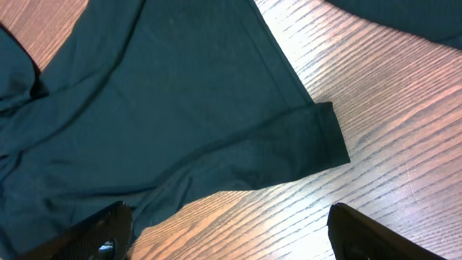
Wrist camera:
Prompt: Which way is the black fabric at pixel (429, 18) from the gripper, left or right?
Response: Right!

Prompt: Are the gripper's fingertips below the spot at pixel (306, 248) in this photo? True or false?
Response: False

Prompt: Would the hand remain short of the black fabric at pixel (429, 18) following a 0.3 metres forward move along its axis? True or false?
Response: False

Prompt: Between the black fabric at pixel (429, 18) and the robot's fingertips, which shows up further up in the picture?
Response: The black fabric at pixel (429, 18)

